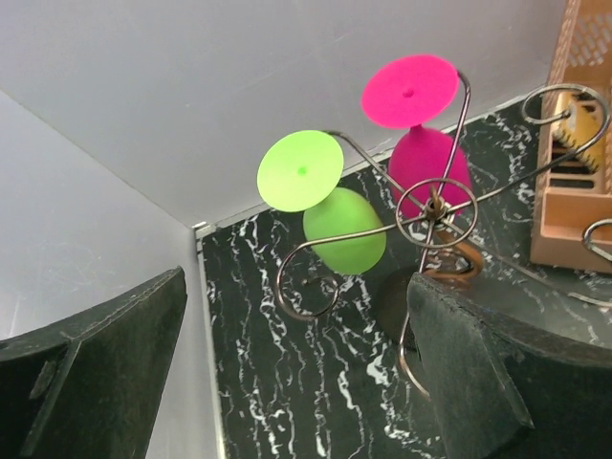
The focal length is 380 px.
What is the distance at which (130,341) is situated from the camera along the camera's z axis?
3.97 inches

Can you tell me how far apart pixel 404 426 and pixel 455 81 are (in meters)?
0.427

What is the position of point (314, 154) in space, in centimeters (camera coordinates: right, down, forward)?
(1.2, -6.4, 30.8)

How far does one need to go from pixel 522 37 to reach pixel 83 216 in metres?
0.712

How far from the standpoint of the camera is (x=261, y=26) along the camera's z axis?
1.604ft

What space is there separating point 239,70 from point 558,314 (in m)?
0.545

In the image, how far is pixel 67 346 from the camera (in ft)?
0.245

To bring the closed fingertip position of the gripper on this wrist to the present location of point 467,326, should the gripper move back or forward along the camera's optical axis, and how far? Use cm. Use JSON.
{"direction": "back", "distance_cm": 5.5}

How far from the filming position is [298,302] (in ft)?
2.055

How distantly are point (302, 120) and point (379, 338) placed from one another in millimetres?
370

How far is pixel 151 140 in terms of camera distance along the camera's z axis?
0.592m

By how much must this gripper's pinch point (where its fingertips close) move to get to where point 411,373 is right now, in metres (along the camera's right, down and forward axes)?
(0.157, 0.176, 0.366)

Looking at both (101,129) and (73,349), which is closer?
(73,349)

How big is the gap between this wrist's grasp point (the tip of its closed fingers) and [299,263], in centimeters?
51.1

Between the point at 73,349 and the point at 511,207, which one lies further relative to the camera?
the point at 511,207

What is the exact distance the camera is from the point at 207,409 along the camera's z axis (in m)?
0.600

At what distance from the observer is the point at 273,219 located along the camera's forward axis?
723 mm

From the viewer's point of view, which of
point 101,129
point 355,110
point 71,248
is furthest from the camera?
point 355,110

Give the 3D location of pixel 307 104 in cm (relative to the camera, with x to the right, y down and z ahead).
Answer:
(1.4, -20.5, 60.2)

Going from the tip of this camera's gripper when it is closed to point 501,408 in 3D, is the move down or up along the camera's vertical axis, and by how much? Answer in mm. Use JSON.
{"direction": "down", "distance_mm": 18}

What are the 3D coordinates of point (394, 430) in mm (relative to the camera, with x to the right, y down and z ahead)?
(127, 264, 494)

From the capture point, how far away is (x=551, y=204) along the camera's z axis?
490 mm

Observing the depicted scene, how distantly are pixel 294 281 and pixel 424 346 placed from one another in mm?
525

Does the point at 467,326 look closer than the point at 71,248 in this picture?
Yes

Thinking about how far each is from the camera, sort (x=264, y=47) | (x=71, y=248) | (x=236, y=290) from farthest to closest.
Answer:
1. (x=236, y=290)
2. (x=264, y=47)
3. (x=71, y=248)

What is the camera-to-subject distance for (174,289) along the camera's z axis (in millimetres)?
134

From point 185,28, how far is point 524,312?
0.569 m
